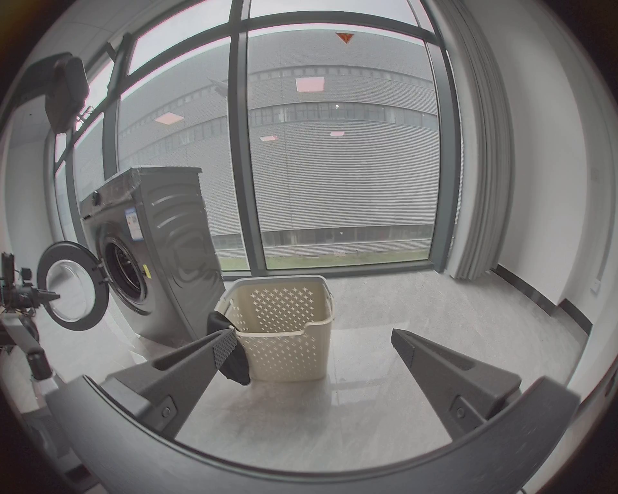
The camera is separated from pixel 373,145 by 39 in.
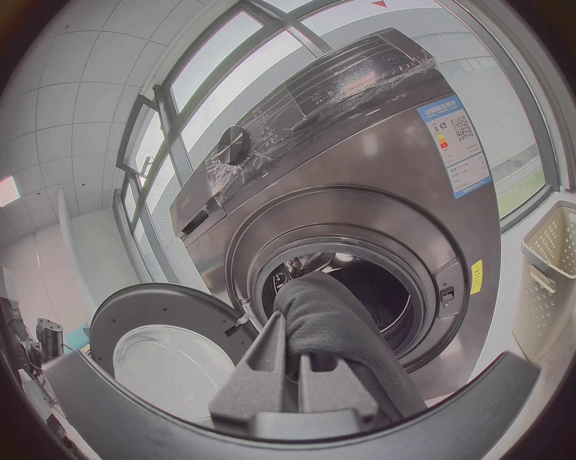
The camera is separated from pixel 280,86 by 7 in.
